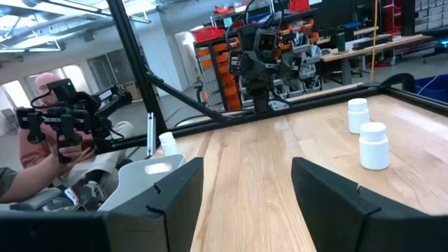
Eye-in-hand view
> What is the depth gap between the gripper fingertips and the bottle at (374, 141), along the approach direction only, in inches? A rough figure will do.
approx. 9in
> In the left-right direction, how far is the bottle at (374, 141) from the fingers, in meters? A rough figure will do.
right 0.22m
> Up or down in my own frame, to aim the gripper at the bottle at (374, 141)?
down
